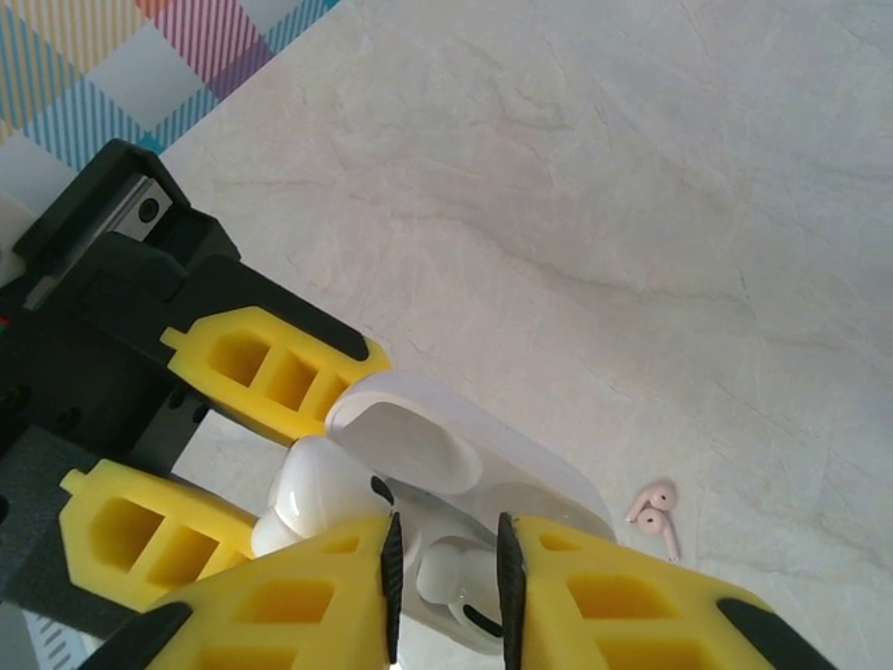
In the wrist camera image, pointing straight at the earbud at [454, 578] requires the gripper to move down.
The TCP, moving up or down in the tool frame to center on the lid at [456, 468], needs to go 9mm up.
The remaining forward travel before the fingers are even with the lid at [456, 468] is 9mm.
